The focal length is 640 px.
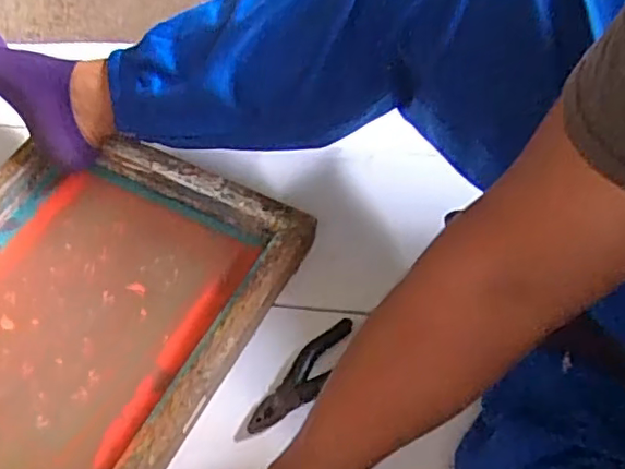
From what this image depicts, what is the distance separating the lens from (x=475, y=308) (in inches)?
17.03

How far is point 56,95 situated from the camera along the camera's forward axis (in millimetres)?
690

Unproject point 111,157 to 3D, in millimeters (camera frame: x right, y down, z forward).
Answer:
(-233, -88, 716)

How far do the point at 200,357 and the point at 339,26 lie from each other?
323 mm

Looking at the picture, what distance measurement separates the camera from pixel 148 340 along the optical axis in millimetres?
631

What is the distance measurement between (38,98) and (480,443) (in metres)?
0.569

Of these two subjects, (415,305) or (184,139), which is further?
(184,139)

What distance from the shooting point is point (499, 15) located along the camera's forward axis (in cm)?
56.1

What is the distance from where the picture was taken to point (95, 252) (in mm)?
673

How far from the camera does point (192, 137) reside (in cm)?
68.7

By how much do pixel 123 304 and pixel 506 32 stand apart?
43.3cm

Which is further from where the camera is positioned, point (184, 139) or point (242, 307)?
point (184, 139)

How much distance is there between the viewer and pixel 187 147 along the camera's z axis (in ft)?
2.313

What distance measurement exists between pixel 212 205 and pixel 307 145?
12.1cm

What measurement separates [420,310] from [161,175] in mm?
374

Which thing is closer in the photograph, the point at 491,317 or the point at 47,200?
the point at 491,317

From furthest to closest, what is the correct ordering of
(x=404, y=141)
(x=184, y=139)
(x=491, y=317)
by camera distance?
(x=404, y=141) > (x=184, y=139) > (x=491, y=317)

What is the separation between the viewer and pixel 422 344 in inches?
17.76

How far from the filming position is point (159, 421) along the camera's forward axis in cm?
54.8

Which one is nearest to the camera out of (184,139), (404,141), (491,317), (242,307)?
(491,317)

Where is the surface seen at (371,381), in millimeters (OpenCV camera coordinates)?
(39, 105, 466)

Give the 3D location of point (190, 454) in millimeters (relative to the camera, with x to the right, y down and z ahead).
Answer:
(-115, 206, 581)

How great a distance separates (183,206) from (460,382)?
0.386 meters
